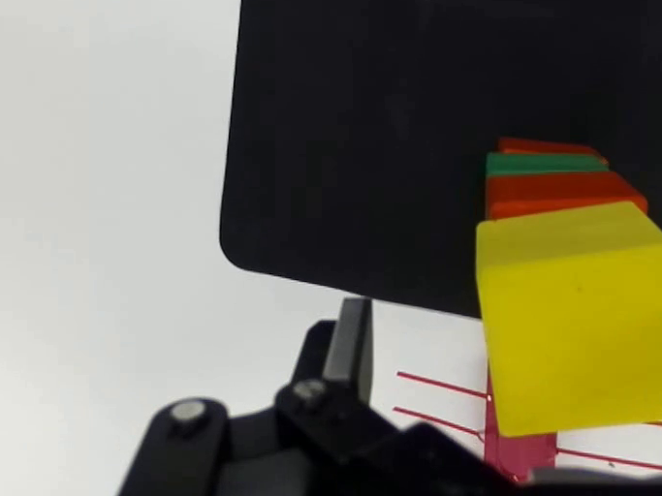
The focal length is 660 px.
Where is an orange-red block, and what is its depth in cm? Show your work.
Pixel: (557, 191)
Opposite edges: (487, 198), (637, 191)
Span in the image = sqrt((637 - 487)**2 + (198 - 191)**2) = 150 px
Real span ~ 4.9 cm
Depth = focal length * real span / span in the image = 660 * 4.9 / 150 = 21.6 cm
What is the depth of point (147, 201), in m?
0.387
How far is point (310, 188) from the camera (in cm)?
37.5
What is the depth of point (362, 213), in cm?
37.7
